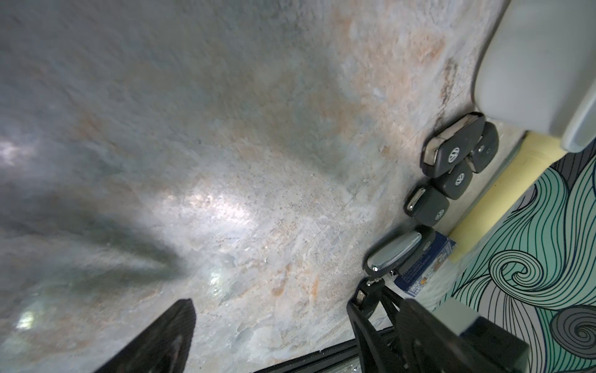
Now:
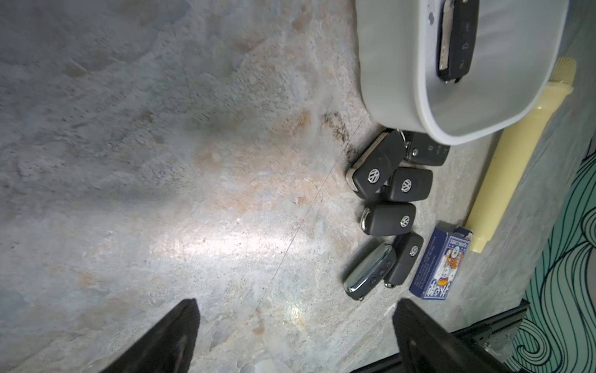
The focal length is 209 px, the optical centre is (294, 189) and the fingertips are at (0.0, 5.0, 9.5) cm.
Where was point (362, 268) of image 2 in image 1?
[389, 249]
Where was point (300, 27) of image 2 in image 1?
out of view
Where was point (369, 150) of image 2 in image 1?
[455, 126]
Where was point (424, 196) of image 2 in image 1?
[458, 197]
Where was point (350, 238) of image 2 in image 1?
[391, 215]
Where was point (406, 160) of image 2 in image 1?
[470, 153]
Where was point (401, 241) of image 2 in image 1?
[425, 233]
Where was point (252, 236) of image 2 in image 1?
[328, 171]
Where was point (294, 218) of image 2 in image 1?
[369, 169]
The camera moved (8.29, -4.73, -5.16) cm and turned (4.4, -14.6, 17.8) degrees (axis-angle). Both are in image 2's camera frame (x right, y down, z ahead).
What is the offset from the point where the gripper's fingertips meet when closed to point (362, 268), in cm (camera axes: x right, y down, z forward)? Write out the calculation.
Match in image 1: (389, 249)
Lens distortion: small
With the camera's turn undone = (389, 249) rotated by (-4.4, 14.6, -17.8) degrees = (487, 231)
Parallax in x = 487 - 362 = 125 px
Pixels from centre = 487 - 294 = 193 px
Depth = (focal length * move right - pixels from centre * move ahead) / parallax = (209 * 8.29 - 193 * (-5.16)) / 125 = (1732.61 - (-995.88)) / 125 = 2728.49 / 125 = 21.8 cm
Right of the camera: about 7.1 cm
Down from the camera: about 7.7 cm
Offset = (right, down, depth) - fingertips = (7.1, 7.7, 21.8) - (0.0, 5.0, 9.5) = (7.1, 2.7, 12.3) cm
Would the fingertips close on that exact spot? no
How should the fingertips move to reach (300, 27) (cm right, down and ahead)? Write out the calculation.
Match in image 1: out of view, so can't triangulate
Estimated depth: about 14.5 cm
Right of the camera: about 0.4 cm
Down from the camera: about -10.5 cm
Offset = (right, down, depth) - fingertips = (0.4, -10.5, 14.5) - (0.0, 5.0, 9.5) = (0.4, -15.5, 5.0) cm
Would the fingertips close on that exact spot? no
